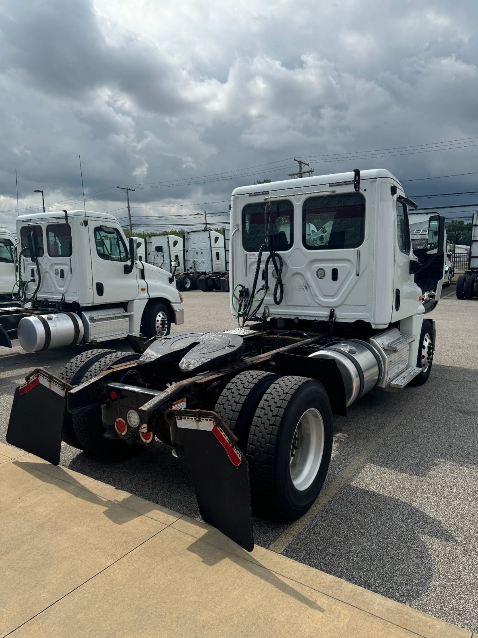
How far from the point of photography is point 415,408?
229 inches

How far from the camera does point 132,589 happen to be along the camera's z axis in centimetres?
250

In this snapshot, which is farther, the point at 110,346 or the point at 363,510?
the point at 110,346

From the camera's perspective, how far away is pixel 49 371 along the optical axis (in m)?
8.30

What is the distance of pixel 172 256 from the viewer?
29.0 metres

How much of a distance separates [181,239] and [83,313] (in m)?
20.8

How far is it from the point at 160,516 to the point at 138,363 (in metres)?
1.31

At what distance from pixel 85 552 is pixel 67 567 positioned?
0.16 metres

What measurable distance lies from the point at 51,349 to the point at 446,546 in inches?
354

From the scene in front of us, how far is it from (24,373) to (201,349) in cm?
501

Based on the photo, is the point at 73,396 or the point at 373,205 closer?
the point at 73,396

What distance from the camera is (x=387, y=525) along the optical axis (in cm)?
322

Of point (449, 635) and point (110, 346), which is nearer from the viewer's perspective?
point (449, 635)

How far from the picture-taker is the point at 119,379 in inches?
157

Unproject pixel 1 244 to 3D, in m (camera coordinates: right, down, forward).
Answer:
(-5.83, -1.83, 11.46)

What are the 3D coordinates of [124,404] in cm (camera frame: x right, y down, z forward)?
(-89, 66, 362)

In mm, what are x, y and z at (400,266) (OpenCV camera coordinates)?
(1978, -643, 5727)

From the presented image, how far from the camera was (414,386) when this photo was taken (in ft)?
22.2

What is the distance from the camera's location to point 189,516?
10.9 feet

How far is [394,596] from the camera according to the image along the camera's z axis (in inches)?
99.3

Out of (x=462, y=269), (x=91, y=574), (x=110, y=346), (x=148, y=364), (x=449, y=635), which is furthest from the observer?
(x=462, y=269)

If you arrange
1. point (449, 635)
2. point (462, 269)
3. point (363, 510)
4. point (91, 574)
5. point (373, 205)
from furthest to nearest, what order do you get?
point (462, 269) > point (373, 205) > point (363, 510) > point (91, 574) > point (449, 635)

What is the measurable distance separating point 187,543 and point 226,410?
0.88 metres
